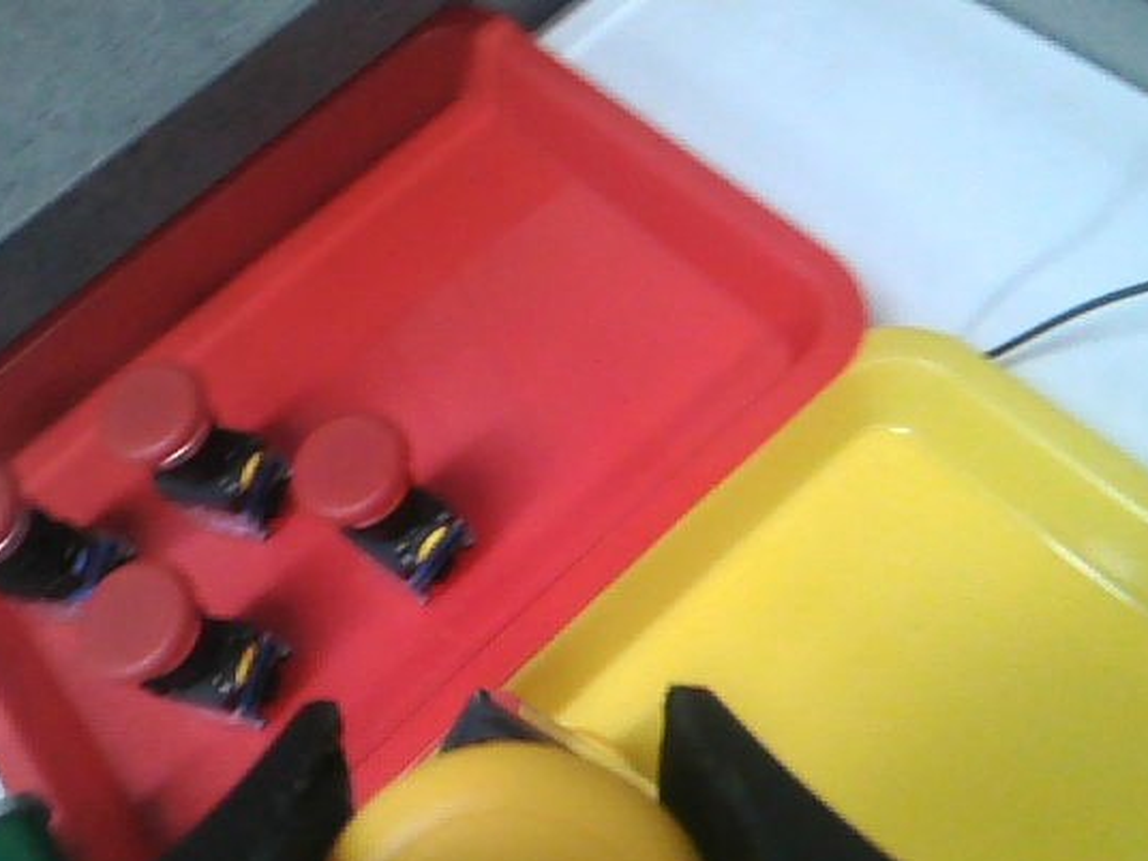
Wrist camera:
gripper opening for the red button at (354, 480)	36mm
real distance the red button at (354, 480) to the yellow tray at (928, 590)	188mm
